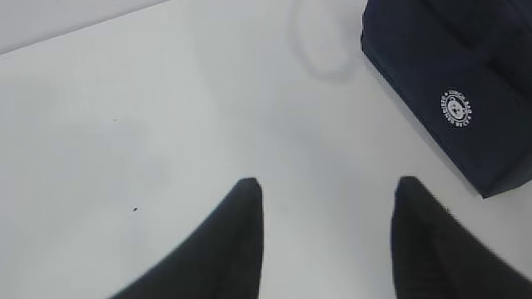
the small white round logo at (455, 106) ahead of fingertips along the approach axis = 12 in.
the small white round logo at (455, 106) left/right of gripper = Right.
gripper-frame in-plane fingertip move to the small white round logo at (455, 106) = Right by 5 in, down by 4 in.
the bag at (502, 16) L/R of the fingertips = Right.
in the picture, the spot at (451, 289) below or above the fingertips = Below.
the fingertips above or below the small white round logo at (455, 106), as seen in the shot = Below.
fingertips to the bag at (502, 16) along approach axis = 9 in.
